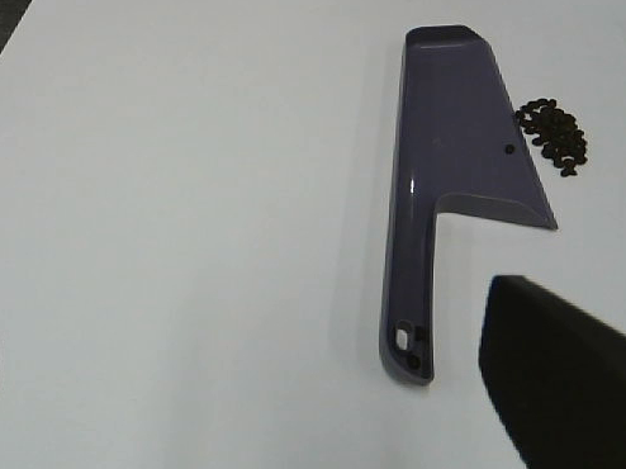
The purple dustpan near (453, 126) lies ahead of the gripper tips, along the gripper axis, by 0.393m.
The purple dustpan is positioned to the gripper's right.
